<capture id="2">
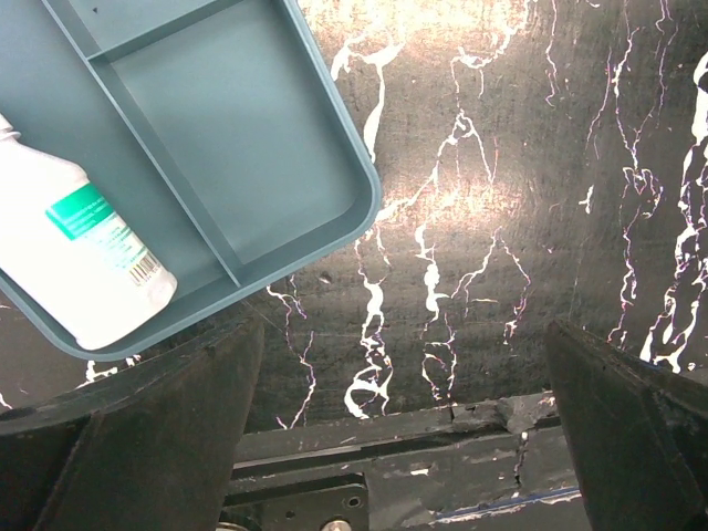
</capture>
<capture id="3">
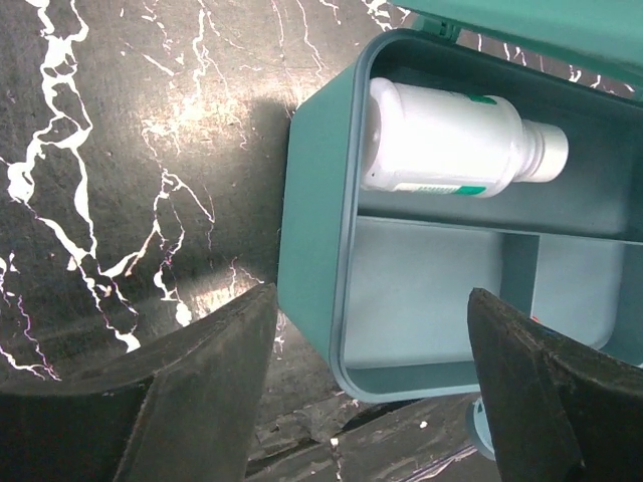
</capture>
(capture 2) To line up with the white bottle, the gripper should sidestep left.
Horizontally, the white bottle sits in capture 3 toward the right.
